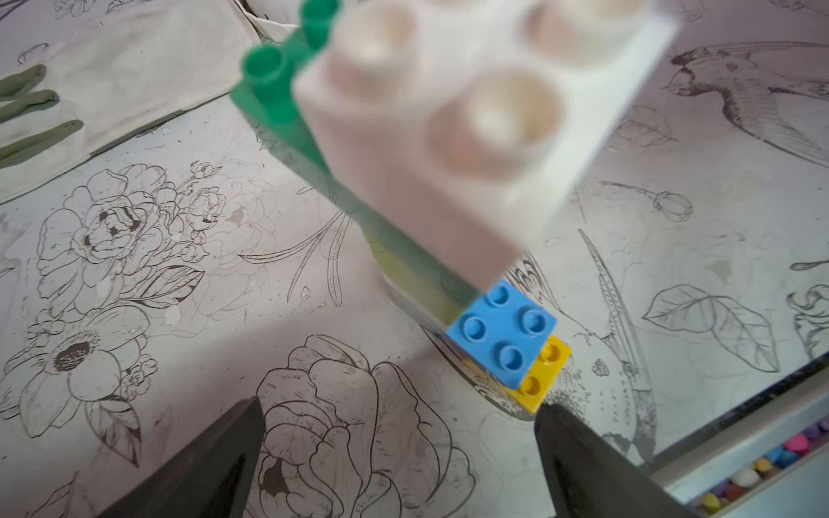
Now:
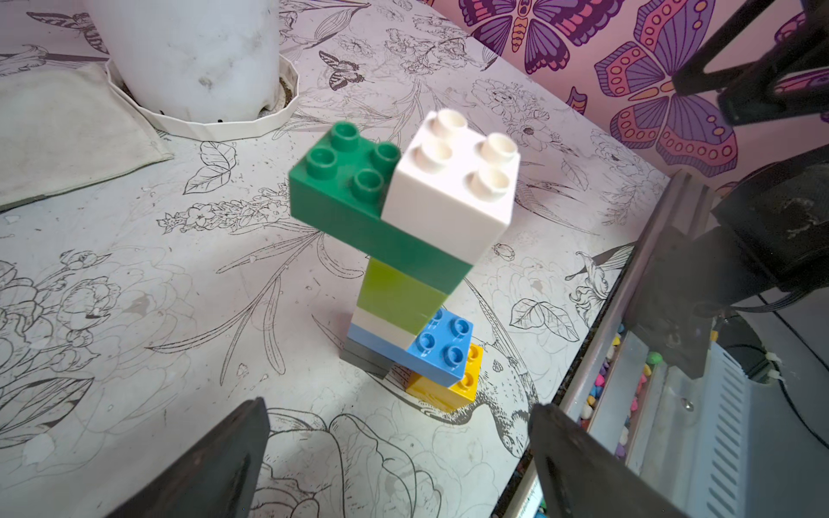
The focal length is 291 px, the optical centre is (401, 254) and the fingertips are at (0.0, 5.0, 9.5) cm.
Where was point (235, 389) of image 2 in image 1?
[298, 308]
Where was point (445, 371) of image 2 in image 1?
[493, 372]
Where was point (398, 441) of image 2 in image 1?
[440, 409]
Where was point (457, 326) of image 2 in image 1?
[527, 318]
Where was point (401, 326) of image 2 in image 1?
[426, 308]
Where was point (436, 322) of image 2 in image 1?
[496, 307]
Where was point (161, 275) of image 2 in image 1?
[254, 190]
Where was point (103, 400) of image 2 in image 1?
[209, 291]
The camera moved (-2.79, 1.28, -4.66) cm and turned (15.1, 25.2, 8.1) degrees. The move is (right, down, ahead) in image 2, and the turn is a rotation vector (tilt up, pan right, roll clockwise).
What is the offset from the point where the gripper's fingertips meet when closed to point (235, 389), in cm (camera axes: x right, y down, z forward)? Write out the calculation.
In image 1: (298, 308)
Lens distortion: small
Corrected for the turn = (298, 308) rotated by (-15.1, -25.2, -8.1) degrees = (107, 464)
Disparity in x = 107 - 235 = -128 px
Pixels from centre = 107 - 401 = -294 px
Depth = (focal length * move right - pixels from centre * move ahead) / disparity = (291 * (-2.79) - (-294) * (-4.66)) / (-128) = (-811.89 - 1370.04) / (-128) = -2181.93 / (-128) = 17.0 cm
Right of the camera ~ -9.7 cm
Down from the camera ~ 7.4 cm
From the fingertips = (right, down, depth) - fingertips = (-9.7, 7.4, 17.0) - (0.0, 5.0, 9.5) = (-9.7, 2.4, 7.5) cm
Between the fingers? no
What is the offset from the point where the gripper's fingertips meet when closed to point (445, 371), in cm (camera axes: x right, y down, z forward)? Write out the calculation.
In image 1: (493, 372)
Lens distortion: small
Corrected for the turn = (493, 372) rotated by (-15.1, -25.2, -8.1) degrees = (388, 458)
Disparity in y = 458 - 371 = 87 px
Pixels from centre = 458 - 254 = 204 px
Depth = (focal length * move down - pixels from centre * move ahead) / disparity = (291 * 1.28 - 204 * (-4.66)) / 87 = (372.48 - (-950.64)) / 87 = 1323.12 / 87 = 15.2 cm
Right of the camera ~ 2.3 cm
Down from the camera ~ 5.7 cm
From the fingertips = (right, down, depth) - fingertips = (2.3, 5.7, 15.2) - (0.0, 5.0, 9.5) = (2.3, 0.7, 5.7) cm
Between the fingers? no
